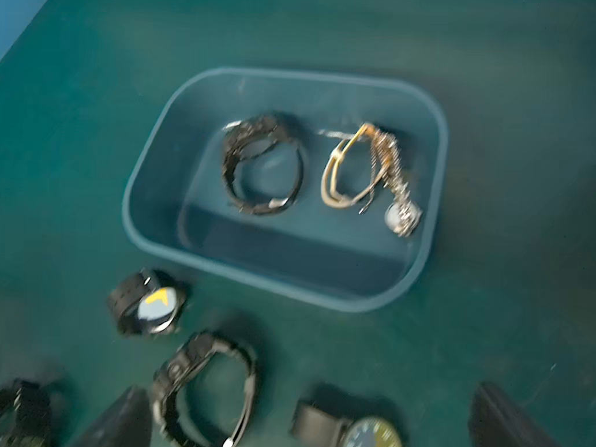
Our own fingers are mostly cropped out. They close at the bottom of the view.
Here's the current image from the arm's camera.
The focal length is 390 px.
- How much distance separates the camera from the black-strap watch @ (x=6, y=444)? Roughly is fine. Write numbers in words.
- Twenty-eight centimetres.
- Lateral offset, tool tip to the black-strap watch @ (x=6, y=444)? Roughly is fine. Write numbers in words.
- Left by twenty-two centimetres.
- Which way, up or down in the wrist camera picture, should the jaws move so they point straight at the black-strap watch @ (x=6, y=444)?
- Down.
